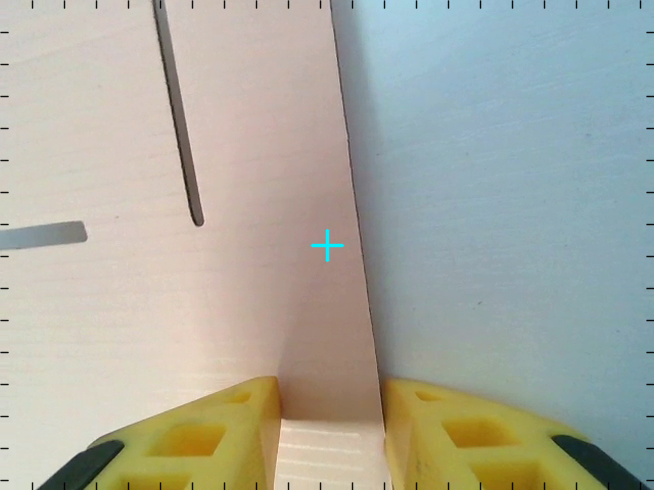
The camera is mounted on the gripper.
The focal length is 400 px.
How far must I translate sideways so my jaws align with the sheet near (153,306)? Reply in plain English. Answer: Just about 4.5 cm to the left.
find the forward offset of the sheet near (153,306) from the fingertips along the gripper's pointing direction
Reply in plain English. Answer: Still 1.4 cm.
